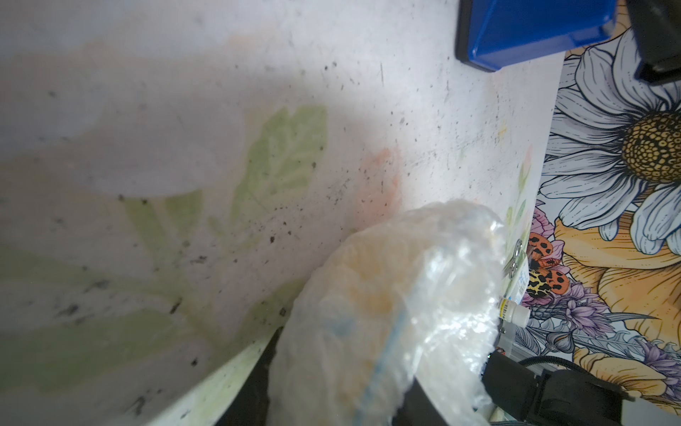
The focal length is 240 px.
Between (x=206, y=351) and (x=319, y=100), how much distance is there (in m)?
0.094

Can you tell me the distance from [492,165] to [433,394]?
0.741 ft

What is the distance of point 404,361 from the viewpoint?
0.204 ft

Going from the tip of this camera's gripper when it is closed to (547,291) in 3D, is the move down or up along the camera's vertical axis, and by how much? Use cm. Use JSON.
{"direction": "down", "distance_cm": 13.2}

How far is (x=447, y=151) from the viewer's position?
16.8 cm

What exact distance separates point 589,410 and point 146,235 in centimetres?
42.1

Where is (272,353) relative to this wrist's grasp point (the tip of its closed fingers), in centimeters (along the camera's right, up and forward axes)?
(-2.0, 0.6, -1.8)

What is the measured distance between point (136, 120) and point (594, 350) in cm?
83.0

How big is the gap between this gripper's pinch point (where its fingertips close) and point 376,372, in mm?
38

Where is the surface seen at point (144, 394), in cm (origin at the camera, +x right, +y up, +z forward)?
(-5.8, -5.4, 7.3)

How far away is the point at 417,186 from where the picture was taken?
0.495ft

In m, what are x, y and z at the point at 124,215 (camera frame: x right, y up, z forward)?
(-0.054, -0.002, 0.061)

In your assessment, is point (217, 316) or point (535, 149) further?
point (535, 149)

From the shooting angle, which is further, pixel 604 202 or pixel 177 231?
pixel 604 202

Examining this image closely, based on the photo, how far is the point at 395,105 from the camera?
12.0 centimetres

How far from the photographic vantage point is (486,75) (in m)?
0.187

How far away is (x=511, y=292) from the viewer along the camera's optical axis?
428 millimetres

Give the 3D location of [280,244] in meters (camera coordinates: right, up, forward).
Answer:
(-0.021, -0.014, 0.093)

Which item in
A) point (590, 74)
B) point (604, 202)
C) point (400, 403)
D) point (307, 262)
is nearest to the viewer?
point (400, 403)

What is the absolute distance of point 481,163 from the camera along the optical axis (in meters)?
0.221

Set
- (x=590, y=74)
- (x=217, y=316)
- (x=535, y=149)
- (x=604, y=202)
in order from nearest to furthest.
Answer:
(x=217, y=316)
(x=535, y=149)
(x=590, y=74)
(x=604, y=202)

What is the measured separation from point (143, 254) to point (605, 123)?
0.632 metres

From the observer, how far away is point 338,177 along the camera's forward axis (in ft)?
0.344

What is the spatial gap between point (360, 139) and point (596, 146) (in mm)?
553

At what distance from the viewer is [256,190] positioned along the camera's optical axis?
0.082 meters

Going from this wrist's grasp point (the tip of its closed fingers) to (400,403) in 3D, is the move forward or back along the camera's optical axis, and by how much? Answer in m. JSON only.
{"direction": "back", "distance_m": 0.035}

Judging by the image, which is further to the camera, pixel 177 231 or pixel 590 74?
pixel 590 74
